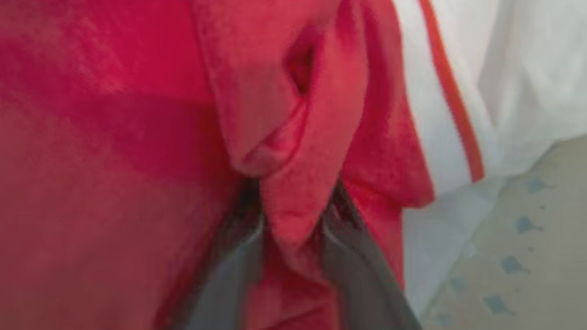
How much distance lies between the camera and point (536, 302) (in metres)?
0.094

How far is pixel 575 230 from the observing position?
94 millimetres

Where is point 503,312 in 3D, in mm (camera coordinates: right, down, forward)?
(60, 42, 101)

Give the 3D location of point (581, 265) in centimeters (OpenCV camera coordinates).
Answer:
(7.3, 2.6, 8.9)

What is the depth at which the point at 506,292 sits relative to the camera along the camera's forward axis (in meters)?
0.102

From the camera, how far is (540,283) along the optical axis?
9.6cm

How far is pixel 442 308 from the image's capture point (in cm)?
11.8

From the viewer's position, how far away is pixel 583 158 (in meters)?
0.100

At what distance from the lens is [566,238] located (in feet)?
0.310

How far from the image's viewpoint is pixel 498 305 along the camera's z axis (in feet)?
0.336

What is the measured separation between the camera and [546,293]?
0.306ft
